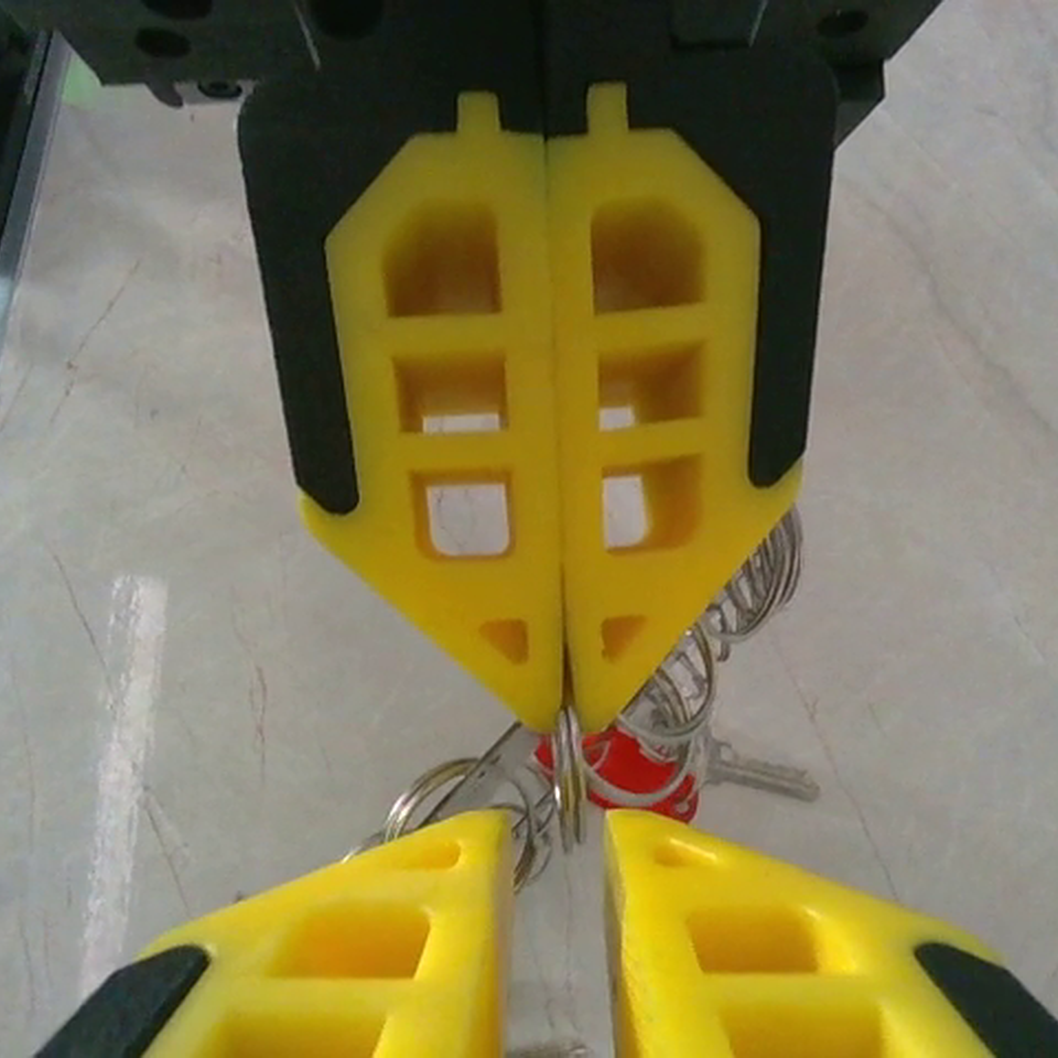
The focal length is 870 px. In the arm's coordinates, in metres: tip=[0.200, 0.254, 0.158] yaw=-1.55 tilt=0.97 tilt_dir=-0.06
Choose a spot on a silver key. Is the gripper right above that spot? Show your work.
Silver key: pixel (728, 765)
Going straight down, the gripper lands at: (490, 947)
Gap right in the picture ≈ 0.067 m
Gap up in the picture ≈ 0.049 m
Picture right, in the arm's axes = (cos(yaw), sin(yaw)) = (cos(-1.55), sin(-1.55)) = (0.021, -1.000)
Picture up, in the arm's axes = (-sin(yaw), cos(yaw)) = (1.000, 0.021)
Move = gap right · picture right + gap up · picture up = 0.067 · (0.021, -1.000) + 0.049 · (1.000, 0.021) = (0.050, -0.066) m
New position = tip + move = (0.200, 0.254) + (0.050, -0.066) = (0.250, 0.188) m
Distance to move = √(0.050² + (-0.066)²) = 0.083 m
Lined up (within 0.02 m)? 0.083 ≥ 0.02, so no
